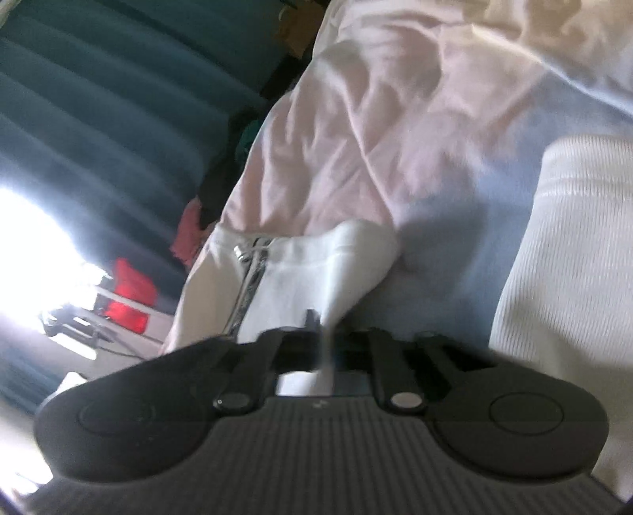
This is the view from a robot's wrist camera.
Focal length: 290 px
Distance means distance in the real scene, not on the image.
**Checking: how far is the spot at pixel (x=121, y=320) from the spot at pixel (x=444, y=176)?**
44.4 inches

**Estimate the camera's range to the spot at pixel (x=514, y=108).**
4.6 inches

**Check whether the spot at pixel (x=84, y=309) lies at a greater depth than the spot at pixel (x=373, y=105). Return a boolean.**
True

